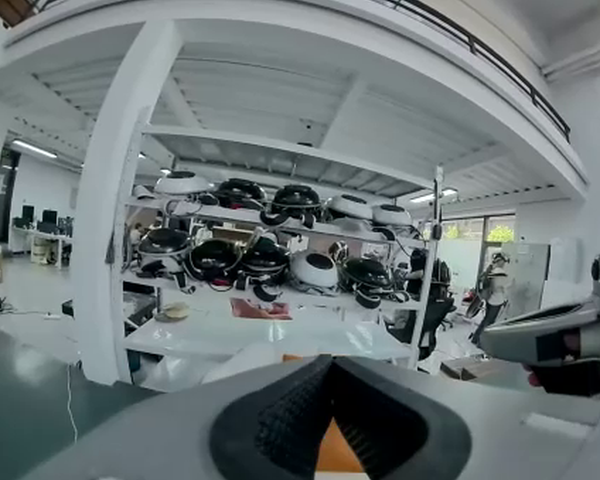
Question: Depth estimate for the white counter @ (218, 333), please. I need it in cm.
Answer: About 137.6cm.

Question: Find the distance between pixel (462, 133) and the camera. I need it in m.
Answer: 1.982m.

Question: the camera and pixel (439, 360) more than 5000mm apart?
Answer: No.

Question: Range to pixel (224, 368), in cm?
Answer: Depth: 88.6cm.

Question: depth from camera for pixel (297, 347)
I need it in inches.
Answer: 41.7in, roughly.

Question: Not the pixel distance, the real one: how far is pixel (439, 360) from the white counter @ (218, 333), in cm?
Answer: It's about 264.7cm.

